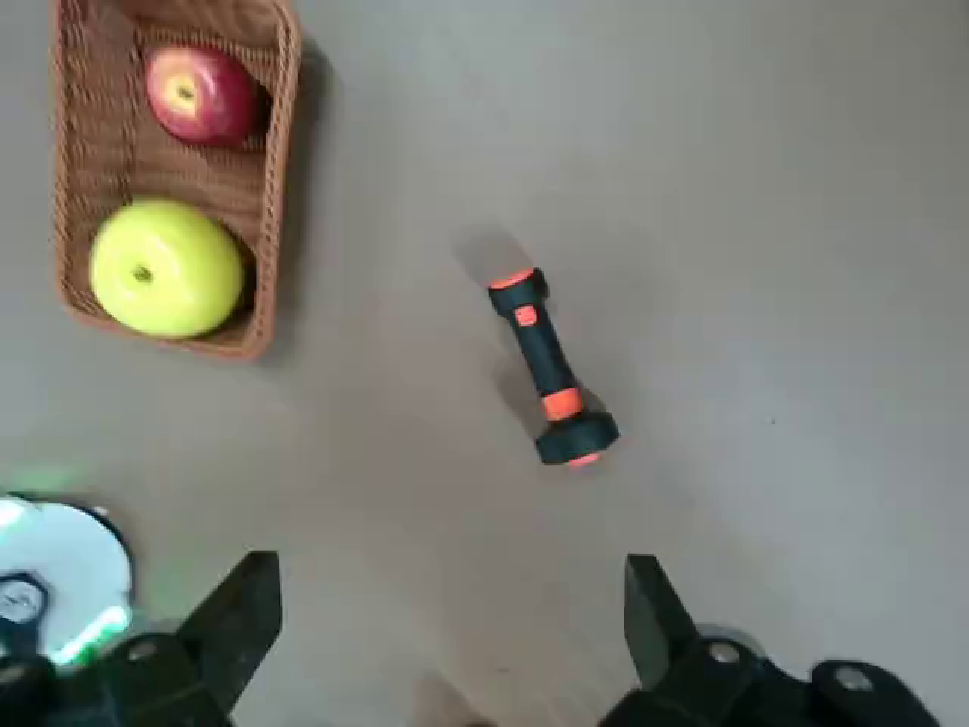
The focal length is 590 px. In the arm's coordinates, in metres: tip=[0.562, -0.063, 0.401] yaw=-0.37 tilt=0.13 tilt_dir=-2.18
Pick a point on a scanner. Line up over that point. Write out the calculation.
Scanner: at (545, 371)
Where the gripper would land: (498, 316)
Offset right in the picture ≈ 0.041 m
Offset up in the picture ≈ -0.036 m
Picture right, in the arm's axes = (cos(yaw), sin(yaw)) = (cos(-0.37), sin(-0.37)) = (0.932, -0.362)
Picture up, in the arm's axes = (-sin(yaw), cos(yaw)) = (0.362, 0.932)
Move = offset right * picture right + offset up * picture up = 0.041 * (0.932, -0.362) + (-0.036) * (0.362, 0.932) = (0.025, -0.048) m
Target = tip + move = (0.562, -0.063) + (0.025, -0.048) = (0.587, -0.111) m
Length of the move = sqrt(0.025^2 + (-0.048)^2) = 0.054 m
Already lined up (within 0.02 m)? 0.054 >= 0.02, so no
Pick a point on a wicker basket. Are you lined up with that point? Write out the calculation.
Wicker basket: at (268, 197)
Where the gripper would land: (498, 316)
Offset right in the picture ≈ -0.182 m
Offset up in the picture ≈ 0.106 m
Picture right, in the arm's axes = (cos(yaw), sin(yaw)) = (cos(-0.37), sin(-0.37)) = (0.932, -0.362)
Picture up, in the arm's axes = (-sin(yaw), cos(yaw)) = (0.362, 0.932)
Move = offset right * picture right + offset up * picture up = -0.182 * (0.932, -0.362) + 0.106 * (0.362, 0.932) = (-0.131, 0.165) m
Target = tip + move = (0.562, -0.063) + (-0.131, 0.165) = (0.431, 0.102) m
Length of the move = sqrt((-0.131)^2 + 0.165^2) = 0.211 m
Lined up (within 0.02 m)? 0.211 >= 0.02, so no
